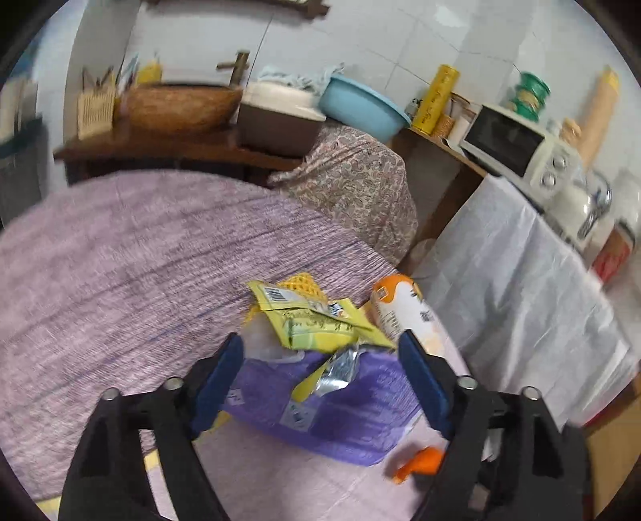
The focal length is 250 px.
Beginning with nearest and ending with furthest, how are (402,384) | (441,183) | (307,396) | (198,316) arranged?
(307,396) < (402,384) < (198,316) < (441,183)

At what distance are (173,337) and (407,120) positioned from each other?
821 mm

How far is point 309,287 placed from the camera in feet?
0.852

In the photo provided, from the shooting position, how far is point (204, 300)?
0.227 metres

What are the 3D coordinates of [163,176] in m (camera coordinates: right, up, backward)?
(-0.279, 0.164, -0.349)

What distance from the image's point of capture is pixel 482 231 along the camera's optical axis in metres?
0.582

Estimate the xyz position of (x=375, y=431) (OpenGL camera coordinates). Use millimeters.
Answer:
(42, -127, -159)

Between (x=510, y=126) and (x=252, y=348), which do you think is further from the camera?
(x=510, y=126)

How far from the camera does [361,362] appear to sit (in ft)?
0.529

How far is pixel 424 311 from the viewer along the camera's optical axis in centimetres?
23.8

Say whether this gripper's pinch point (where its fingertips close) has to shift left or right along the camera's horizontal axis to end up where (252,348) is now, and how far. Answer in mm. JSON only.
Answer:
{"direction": "left", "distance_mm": 47}

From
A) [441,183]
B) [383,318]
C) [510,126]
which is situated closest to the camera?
[383,318]

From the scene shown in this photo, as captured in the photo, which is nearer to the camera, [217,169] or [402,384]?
[402,384]

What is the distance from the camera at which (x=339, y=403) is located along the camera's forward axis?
160mm

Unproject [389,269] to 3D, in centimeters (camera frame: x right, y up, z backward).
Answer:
(10.7, 0.0, -38.0)

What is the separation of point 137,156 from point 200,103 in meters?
0.213

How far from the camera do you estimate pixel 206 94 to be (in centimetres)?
46.1

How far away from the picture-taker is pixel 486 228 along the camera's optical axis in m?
0.572

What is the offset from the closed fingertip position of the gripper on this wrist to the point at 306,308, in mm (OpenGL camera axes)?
(-11, 5, -54)

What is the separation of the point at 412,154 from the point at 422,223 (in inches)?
15.45

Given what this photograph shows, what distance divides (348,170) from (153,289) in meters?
0.603

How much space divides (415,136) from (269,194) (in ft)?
3.297

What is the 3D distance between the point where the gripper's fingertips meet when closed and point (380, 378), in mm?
65

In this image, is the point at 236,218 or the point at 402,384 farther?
the point at 236,218

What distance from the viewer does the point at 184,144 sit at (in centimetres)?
49.0

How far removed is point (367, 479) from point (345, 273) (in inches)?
9.94

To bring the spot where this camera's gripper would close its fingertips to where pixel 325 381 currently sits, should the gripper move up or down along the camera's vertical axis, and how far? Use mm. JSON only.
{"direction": "down", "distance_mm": 32}
